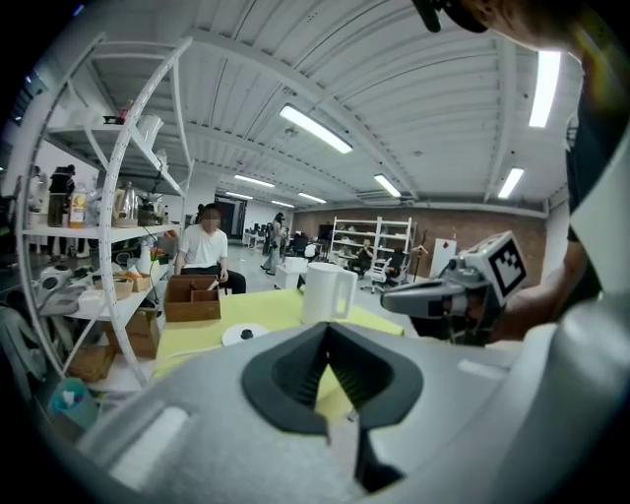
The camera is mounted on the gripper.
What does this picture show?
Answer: A fisheye view from a gripper shows a large workshop-like room with a table holding a white pitcher and a brown box, metal shelves on the left, and several people around.
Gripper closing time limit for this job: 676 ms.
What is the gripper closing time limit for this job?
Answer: The gripper closing time limit is 676 ms.
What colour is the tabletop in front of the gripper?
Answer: The tabletop is yellow.
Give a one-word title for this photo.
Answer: Workshop
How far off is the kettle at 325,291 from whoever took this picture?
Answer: Approximately 1.6 feet
